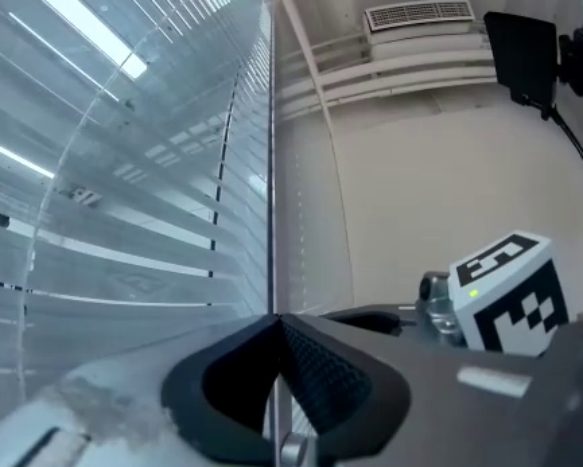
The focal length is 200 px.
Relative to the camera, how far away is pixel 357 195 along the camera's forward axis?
165.8cm

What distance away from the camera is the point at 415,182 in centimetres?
154.2

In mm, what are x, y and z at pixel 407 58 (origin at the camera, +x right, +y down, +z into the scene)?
(995, -1391, 1201)

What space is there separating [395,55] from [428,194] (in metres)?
1.214

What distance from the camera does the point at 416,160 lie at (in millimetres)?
1580

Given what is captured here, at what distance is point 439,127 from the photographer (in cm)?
157.8

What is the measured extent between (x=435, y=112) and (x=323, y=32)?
56.36 inches

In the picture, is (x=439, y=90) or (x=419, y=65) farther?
(x=439, y=90)

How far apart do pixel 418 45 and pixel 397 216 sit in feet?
4.832

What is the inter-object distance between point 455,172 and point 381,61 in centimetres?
111.8

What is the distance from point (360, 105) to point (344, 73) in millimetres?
649

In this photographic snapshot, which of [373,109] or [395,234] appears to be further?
[373,109]

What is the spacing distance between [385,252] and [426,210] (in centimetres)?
47.4

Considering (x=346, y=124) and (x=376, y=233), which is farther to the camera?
(x=346, y=124)

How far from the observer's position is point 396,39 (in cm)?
116.3

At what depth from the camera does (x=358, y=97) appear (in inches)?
61.68

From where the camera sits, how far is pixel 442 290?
130 mm

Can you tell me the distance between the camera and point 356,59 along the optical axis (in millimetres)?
1613

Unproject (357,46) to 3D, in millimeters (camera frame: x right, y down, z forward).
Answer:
(695, -1795, 1468)

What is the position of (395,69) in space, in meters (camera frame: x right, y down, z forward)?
(0.944, -1.392, 1.347)

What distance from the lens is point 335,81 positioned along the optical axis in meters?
1.417
